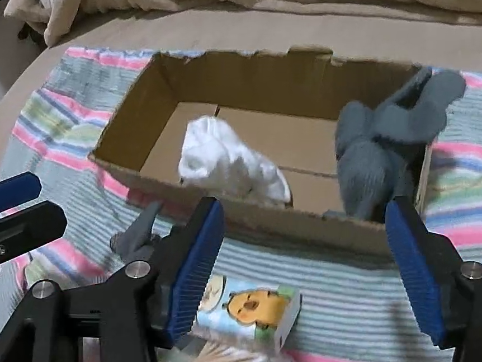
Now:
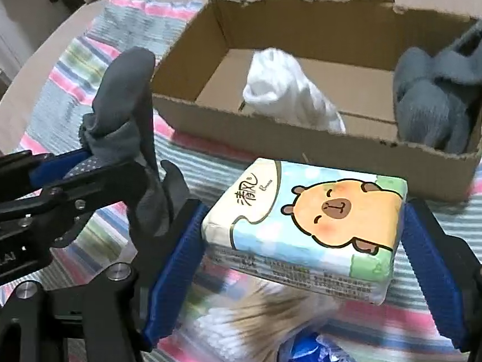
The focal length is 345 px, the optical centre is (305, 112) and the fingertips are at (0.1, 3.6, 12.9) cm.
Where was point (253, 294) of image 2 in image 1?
[206, 354]
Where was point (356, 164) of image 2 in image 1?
[294, 230]
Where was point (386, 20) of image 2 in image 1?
[326, 70]
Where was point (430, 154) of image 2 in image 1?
[361, 226]
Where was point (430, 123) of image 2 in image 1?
[365, 189]
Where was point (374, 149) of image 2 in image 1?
[305, 221]
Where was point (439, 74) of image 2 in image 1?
[377, 132]
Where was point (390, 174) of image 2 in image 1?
[322, 246]
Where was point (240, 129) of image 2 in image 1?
[184, 196]
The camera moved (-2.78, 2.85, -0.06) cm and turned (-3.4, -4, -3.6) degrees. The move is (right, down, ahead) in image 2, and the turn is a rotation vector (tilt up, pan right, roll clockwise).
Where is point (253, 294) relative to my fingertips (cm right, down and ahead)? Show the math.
In image 1: (206, 354)
Lens distortion: too large to triangulate
Depth by eye ≈ 18.9 cm
Right of the camera ≈ -3.1 cm
Down from the camera ≈ 11.1 cm
Offset = (right, down, depth) − fingertips = (-3.1, 11.1, 18.9) − (0.1, 3.6, 12.9) = (-3.2, 7.5, 6.0) cm
Between the fingers? no
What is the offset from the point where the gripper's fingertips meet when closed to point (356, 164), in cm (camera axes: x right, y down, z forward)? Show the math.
In image 1: (294, 230)
Lens distortion: small
With the camera's turn undone = (294, 230) rotated by (3.4, 4, 3.6) degrees = (311, 207)
Shift in x = 311 − 356 = -45 px
Pixels from centre = 311 − 305 = 6 px
Depth = (focal length × move right − pixels from centre × move ahead) ÷ shift = (345 × (-2.78) − 6 × (-0.06)) ÷ (-45) = (-959.1 − (-0.36)) ÷ (-45) = -958.74 ÷ (-45) = 21.3 cm
Right of the camera = (x − centre x) × depth ÷ focal length = (356 − 305) × 21.3 ÷ 345 = 3.1 cm
Down from the camera = (y − centre y) × depth ÷ focal length = (164 − 112) × 21.3 ÷ 345 = 3.2 cm
Offset = (right, down, depth) − fingertips = (3.1, 3.2, 21.3) − (0.1, 3.6, 12.9) = (3.0, -0.4, 8.4) cm
Between the fingers? no
